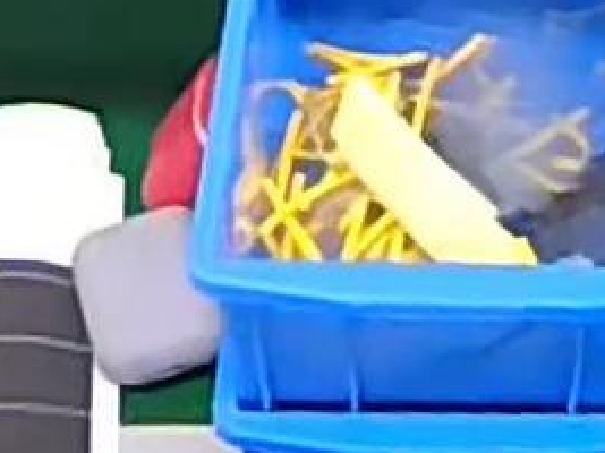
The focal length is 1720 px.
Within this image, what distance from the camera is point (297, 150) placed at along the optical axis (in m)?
0.509

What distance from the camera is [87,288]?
1.828ft

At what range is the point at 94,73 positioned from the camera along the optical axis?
2.097 feet

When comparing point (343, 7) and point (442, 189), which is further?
point (343, 7)

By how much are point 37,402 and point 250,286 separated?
0.140 m

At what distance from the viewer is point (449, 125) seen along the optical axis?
50.8 cm

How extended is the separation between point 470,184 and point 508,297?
0.197 ft

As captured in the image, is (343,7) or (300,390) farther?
(343,7)

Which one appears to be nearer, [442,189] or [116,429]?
[442,189]

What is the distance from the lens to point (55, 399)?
0.537 meters

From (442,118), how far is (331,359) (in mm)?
101

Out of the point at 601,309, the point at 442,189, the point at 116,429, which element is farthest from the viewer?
the point at 116,429

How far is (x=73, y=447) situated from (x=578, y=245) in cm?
16.6

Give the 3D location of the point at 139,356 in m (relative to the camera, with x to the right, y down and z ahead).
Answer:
(-0.050, 0.040, 0.546)

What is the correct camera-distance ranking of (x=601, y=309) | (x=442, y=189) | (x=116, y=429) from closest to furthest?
(x=601, y=309), (x=442, y=189), (x=116, y=429)

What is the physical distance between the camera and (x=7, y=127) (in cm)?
61.8

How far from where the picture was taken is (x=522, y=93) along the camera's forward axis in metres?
0.521

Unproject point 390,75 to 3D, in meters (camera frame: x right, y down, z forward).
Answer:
(0.027, -0.046, 0.520)

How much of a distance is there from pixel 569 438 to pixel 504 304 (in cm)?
5.8

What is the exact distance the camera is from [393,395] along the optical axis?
1.473ft

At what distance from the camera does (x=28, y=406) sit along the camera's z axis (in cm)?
53.4

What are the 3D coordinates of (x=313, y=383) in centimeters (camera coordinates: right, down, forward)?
(0.3, 4.1, 44.9)

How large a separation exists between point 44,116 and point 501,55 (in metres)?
0.176
